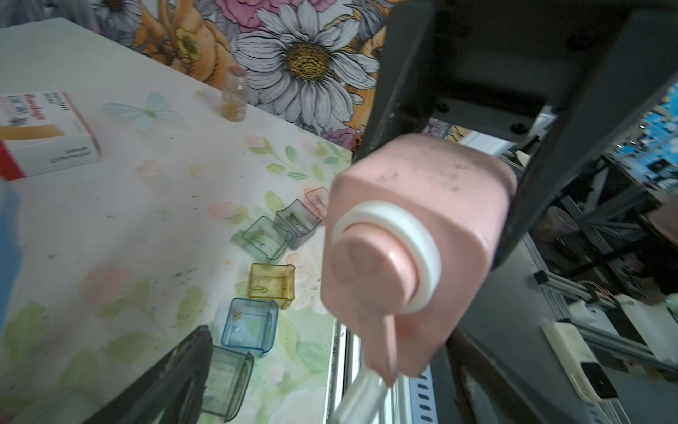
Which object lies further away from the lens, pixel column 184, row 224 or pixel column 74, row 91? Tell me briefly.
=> It's pixel column 74, row 91.
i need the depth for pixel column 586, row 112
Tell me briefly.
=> It's roughly 69 mm from the lens.
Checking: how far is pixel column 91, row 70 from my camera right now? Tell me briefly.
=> It's roughly 460 mm from the lens.
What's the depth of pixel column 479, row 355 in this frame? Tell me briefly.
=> Close to 72 mm.
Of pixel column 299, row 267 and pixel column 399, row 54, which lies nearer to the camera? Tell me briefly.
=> Pixel column 399, row 54 is in front.
